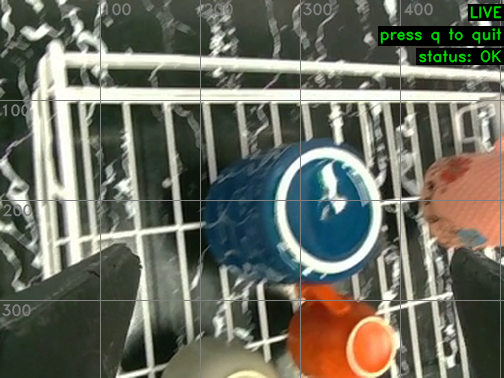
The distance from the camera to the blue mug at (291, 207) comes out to 29.3 cm.
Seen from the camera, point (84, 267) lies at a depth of 12.2 cm.
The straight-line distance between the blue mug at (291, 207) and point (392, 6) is 31.3 cm.
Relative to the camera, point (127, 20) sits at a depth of 40.2 cm.
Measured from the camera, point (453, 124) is 52.9 cm away.
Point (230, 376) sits 29.8 cm from the camera.
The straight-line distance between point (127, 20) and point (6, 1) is 7.9 cm.
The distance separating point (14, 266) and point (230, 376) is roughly 15.6 cm.
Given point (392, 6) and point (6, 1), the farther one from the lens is point (392, 6).
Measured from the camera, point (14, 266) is 35.2 cm away.
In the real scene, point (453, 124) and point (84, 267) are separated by 48.0 cm, point to point.
